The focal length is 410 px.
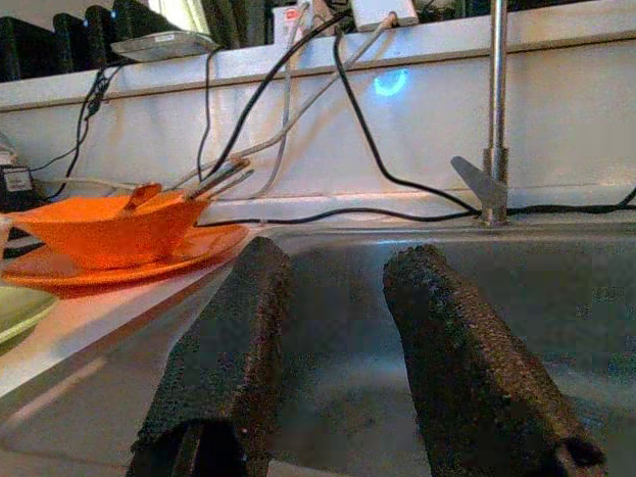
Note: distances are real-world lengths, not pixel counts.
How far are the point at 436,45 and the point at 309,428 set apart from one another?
448 millimetres

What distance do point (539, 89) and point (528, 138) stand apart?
0.058 m

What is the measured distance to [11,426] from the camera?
168 mm

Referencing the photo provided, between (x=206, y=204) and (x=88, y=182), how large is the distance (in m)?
0.357

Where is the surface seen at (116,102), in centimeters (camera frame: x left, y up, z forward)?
(30.5, 20.6, 61.4)

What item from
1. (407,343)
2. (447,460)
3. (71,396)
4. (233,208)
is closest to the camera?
(447,460)

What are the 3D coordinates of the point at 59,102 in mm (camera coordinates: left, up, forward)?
(402, 212, 629)

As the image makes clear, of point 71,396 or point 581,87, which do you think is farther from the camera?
point 581,87

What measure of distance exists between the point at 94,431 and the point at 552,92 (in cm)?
55.4

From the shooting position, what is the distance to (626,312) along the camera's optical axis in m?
0.419

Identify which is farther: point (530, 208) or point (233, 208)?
point (233, 208)

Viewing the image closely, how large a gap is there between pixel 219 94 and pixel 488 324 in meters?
0.565

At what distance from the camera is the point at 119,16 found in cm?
62.6

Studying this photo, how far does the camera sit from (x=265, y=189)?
587mm

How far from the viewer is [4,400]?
0.186 m

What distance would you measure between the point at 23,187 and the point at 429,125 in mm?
607

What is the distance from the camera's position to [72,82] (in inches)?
23.78

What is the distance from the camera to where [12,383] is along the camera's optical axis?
209 millimetres

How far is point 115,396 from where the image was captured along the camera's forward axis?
7.34 inches

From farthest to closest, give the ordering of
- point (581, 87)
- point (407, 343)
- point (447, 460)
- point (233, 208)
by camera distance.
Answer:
point (233, 208) → point (581, 87) → point (407, 343) → point (447, 460)

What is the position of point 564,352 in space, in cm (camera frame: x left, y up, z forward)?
(-26.6, -12.3, 44.3)

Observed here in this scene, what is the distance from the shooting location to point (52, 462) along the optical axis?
14.7cm

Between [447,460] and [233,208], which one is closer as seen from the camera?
[447,460]
